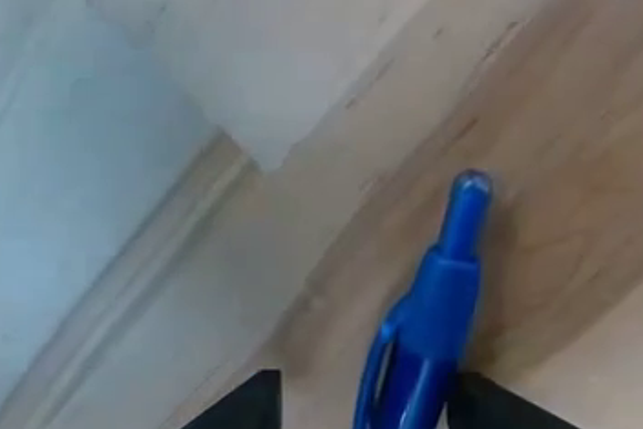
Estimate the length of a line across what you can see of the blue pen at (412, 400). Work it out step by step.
Physical size ≈ 1.5 cm
Edges: (361, 382), (440, 410)
Apparent size = √((440 - 361)² + (410 - 382)²) = 84 px
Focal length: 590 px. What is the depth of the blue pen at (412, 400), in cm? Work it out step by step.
Distance = focal length · physical size / apparent size = 590 · 1.5 / 84 = 10.5 cm
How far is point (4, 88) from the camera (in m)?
0.10
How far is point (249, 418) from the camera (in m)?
0.08
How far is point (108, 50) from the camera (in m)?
0.09
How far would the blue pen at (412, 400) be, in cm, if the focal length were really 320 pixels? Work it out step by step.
Distance = focal length · physical size / apparent size = 320 · 1.5 / 84 = 5.7 cm
